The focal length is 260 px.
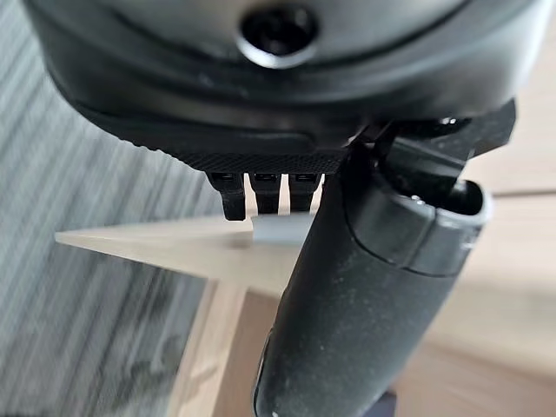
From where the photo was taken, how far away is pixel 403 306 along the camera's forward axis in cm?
5.8

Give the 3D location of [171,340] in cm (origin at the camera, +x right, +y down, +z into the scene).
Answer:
(-31.9, 32.6, 70.3)

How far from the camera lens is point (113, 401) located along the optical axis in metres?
0.61

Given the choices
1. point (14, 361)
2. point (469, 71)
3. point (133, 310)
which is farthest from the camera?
point (133, 310)

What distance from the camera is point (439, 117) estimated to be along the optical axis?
51mm

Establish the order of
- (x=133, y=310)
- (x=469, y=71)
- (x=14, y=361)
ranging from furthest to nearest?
(x=133, y=310) → (x=14, y=361) → (x=469, y=71)

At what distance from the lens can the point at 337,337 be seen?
2.51 inches

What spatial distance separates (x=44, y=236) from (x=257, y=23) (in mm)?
677

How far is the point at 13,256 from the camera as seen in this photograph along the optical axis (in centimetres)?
48.3

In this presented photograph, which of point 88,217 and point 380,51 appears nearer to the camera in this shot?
point 380,51

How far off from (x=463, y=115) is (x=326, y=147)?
2.7 centimetres

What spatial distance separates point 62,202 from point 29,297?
19.1cm

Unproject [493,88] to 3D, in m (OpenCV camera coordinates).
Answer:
(0.035, -0.022, 0.045)

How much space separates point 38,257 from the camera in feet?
1.67

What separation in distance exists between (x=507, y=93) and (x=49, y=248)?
70.8 centimetres

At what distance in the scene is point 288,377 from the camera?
0.235 ft

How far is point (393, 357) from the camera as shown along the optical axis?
65mm

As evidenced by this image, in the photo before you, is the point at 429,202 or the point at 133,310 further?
the point at 133,310

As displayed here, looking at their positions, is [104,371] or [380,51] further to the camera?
[104,371]

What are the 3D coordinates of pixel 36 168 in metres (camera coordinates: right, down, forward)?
(-0.493, -0.097, 0.504)

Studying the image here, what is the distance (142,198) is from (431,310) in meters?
0.71

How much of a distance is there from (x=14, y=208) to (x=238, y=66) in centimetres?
66.8

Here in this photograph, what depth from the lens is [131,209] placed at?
626 mm
